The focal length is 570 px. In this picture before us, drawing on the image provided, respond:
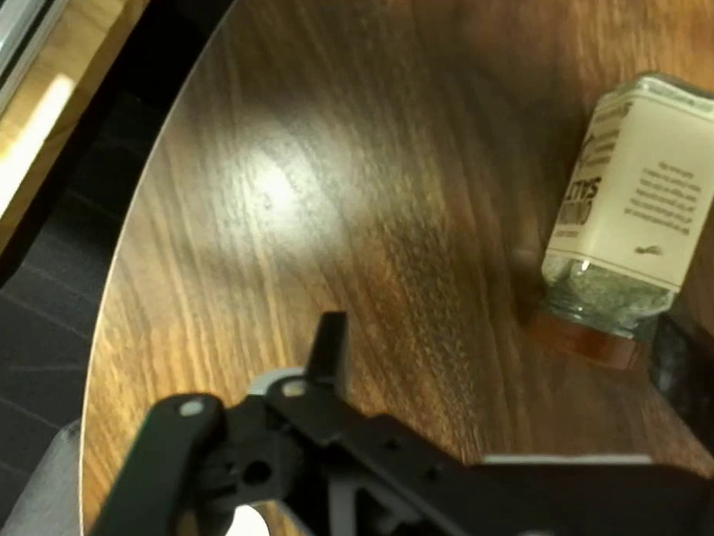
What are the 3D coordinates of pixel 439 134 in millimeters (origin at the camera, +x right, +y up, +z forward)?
(35, 56, 238)

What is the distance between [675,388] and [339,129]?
0.520ft

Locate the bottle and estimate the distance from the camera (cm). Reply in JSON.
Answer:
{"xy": [639, 198], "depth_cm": 19.6}

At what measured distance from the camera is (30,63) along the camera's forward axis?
451mm

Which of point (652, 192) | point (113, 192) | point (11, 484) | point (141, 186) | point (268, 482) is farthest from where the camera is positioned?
point (11, 484)

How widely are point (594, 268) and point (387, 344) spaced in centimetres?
9.2

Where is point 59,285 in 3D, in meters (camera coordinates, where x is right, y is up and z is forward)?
(-0.629, -0.036, 1.246)

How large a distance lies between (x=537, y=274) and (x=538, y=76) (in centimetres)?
8.4

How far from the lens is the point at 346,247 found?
0.242 m

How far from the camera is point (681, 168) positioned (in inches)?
7.69

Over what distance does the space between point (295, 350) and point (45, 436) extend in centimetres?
127.5

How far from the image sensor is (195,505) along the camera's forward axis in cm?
9.0

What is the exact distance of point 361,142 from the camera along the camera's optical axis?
0.238 metres

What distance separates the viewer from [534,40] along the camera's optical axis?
9.23 inches

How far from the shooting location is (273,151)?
23.9 cm

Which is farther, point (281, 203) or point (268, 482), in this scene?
point (281, 203)

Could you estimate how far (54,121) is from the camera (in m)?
0.458

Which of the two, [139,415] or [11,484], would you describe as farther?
[11,484]
